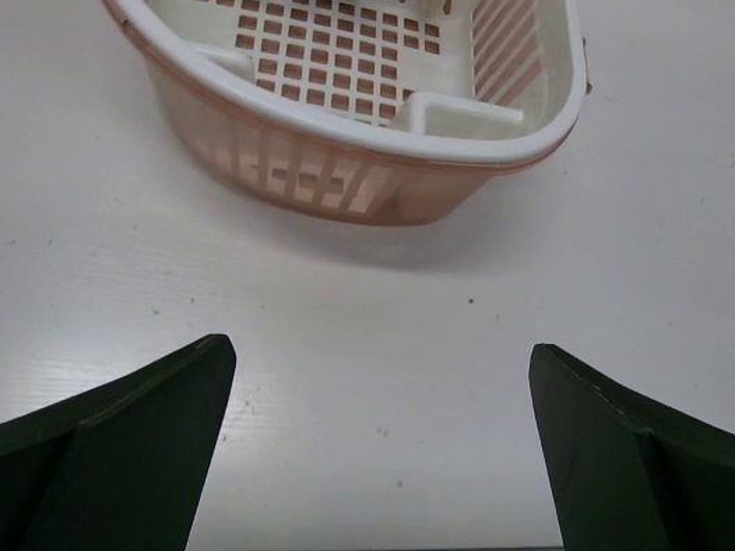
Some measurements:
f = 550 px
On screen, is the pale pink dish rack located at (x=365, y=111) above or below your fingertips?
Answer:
Above
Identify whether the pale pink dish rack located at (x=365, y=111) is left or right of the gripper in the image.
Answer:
Left
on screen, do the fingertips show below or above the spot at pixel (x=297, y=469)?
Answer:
Above
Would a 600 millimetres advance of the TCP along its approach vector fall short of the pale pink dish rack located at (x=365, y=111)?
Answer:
No
